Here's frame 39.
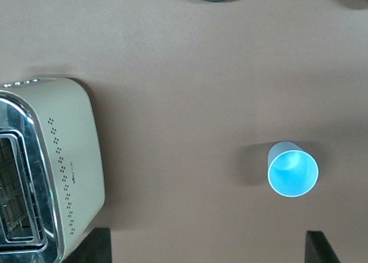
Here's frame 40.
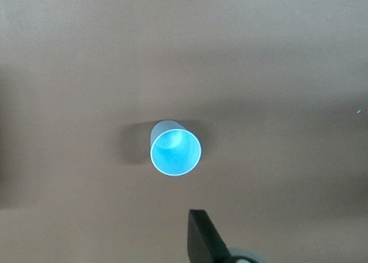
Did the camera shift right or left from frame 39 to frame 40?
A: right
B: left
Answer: A
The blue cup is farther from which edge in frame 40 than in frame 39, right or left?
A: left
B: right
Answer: B
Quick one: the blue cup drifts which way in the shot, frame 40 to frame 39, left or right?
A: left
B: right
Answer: B
